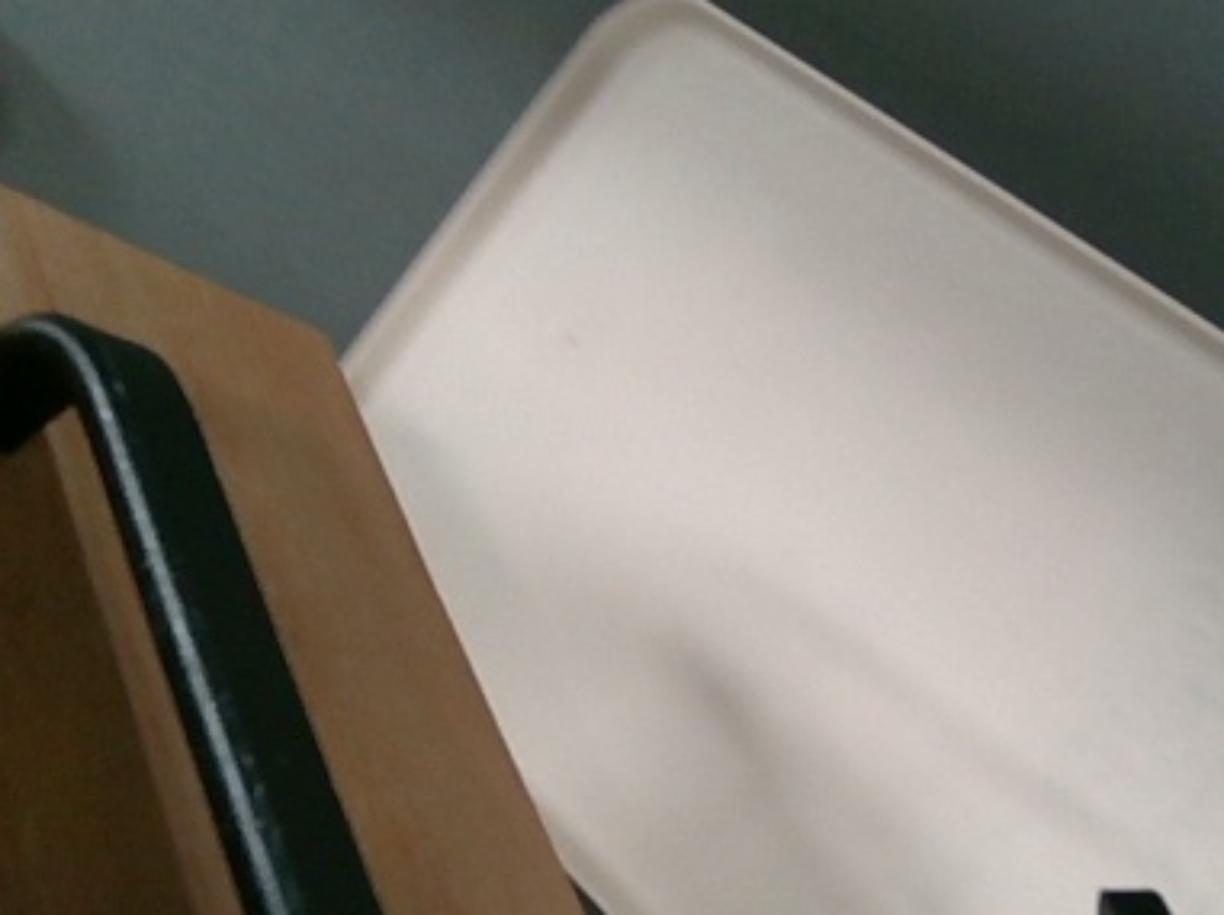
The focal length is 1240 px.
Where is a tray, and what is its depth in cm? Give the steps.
Pixel: (971, 650)
Edge pixels: (604, 906), (1120, 266)
Apparent span = √((1120 − 604)² + (906 − 266)²) = 822 px
Real span ≈ 27.6 cm
Depth = focal length × real span / apparent span = 1240 × 27.6 / 822 = 41.6 cm
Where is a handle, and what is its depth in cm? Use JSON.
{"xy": [236, 746], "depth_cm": 12.9}
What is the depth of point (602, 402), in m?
0.458
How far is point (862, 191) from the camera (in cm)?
44.2
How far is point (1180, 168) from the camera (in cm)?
40.8
